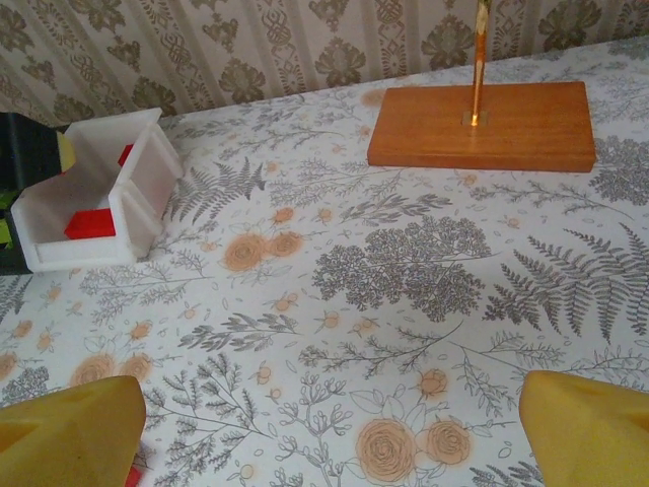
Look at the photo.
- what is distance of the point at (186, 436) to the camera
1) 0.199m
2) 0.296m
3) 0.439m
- 2) 0.296m
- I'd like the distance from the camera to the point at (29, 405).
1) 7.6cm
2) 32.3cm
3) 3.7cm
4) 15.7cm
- 1) 7.6cm
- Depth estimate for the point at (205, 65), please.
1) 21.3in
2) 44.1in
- 1) 21.3in
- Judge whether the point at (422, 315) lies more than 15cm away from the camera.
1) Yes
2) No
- 1) Yes
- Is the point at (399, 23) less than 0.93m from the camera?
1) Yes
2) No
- 1) Yes
